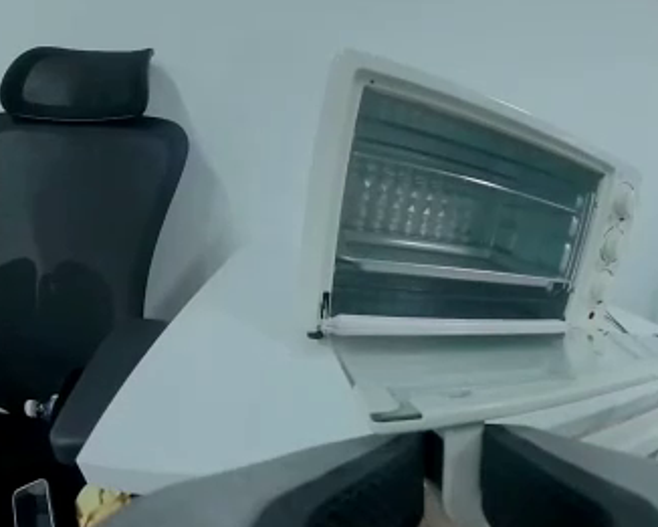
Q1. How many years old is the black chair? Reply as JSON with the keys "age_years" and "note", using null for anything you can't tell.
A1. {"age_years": null, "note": "The chair's age can't be told from the photo."}

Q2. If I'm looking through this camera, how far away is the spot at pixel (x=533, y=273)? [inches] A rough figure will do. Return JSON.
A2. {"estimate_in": 15}

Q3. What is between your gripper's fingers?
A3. A white post, part of a handle

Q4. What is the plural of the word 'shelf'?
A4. Shelves

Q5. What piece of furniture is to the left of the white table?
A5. A black office chair

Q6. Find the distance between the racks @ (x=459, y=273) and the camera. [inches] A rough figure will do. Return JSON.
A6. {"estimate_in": 12}

